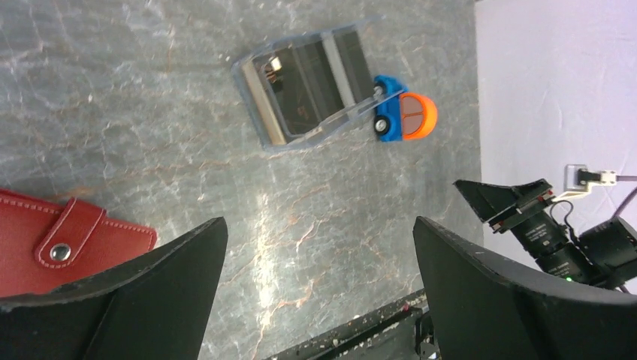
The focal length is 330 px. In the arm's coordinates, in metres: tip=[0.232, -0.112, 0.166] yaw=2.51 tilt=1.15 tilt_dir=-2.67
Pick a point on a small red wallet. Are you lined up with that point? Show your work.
Small red wallet: pixel (62, 243)
Going straight down, the gripper lands at: (178, 214)
Error right in the picture ≈ -0.076 m
Error up in the picture ≈ -0.015 m
Picture right, in the arm's axes = (cos(yaw), sin(yaw)) = (cos(2.51), sin(2.51)) = (-0.807, 0.590)
Picture up, in the arm's axes = (-sin(yaw), cos(yaw)) = (-0.590, -0.807)
Move = error right × picture right + error up × picture up = -0.076 × (-0.807, 0.590) + (-0.015) × (-0.590, -0.807) = (0.070, -0.033) m
Target = tip + move = (0.232, -0.112) + (0.070, -0.033) = (0.302, -0.145) m
Distance to move = √(0.070² + (-0.033)²) = 0.077 m
Lined up (within 0.02 m)? 0.077 ≥ 0.02, so no
